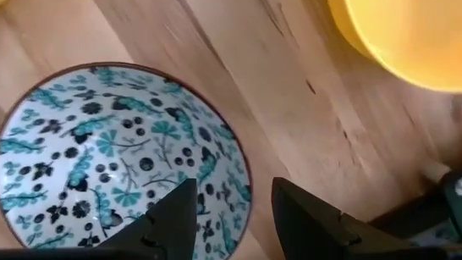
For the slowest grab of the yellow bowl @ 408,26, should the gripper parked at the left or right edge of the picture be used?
Left.
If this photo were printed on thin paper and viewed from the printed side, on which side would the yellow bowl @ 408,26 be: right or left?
Right.
